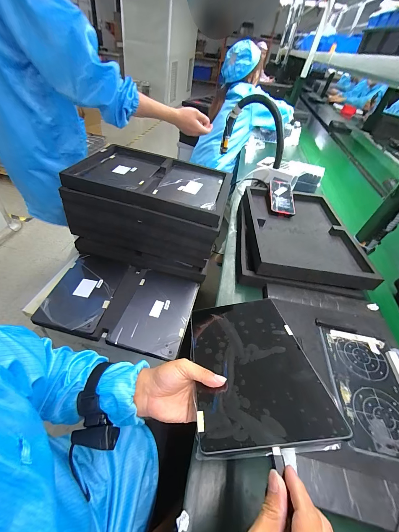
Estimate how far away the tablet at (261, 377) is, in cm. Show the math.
Edge pixels: (197, 433), (352, 433)
Physical size ~ 24.3 cm
Size in the image = 352 - 197 = 155 px
Focal length ~ 230 px
Distance from the camera = focal length * physical size / size in the image = 230 * 24.3 / 155 = 36.1 cm
